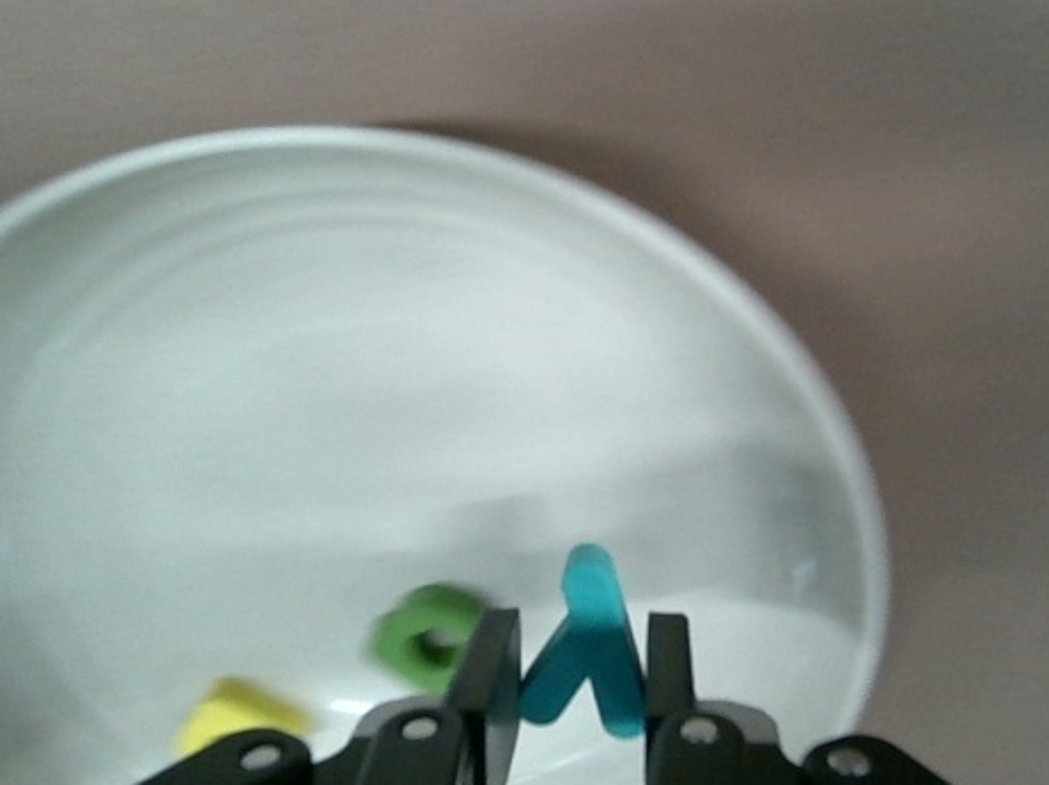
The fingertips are 0.034 meters off the table.
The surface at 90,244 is 0.017 meters above the table.
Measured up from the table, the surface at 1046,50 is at 0.000 meters.
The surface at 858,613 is 0.022 meters above the table.
